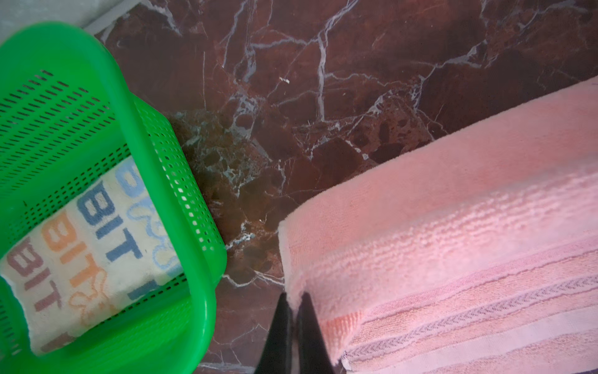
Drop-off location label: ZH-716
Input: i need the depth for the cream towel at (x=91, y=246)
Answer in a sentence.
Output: The image puts the cream towel at (x=91, y=246) at a depth of 23.8 cm.
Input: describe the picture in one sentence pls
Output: A gripper is at the edge of a folded pink towel, with a green plastic basket holding a cream cloth with BIT lettering off to the left.
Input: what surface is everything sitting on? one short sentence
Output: It's a dark reddish-brown marble-look surface with pale veins.
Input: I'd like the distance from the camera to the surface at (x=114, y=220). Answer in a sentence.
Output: Along the camera's viewing axis, the surface at (x=114, y=220) is 23.1 cm out.
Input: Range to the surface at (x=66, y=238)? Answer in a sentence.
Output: The distance from the camera to the surface at (x=66, y=238) is 24.2 cm.
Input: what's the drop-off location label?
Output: ZH-716
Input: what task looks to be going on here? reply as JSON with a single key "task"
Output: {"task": "handling towels, probably putting them into a basket"}
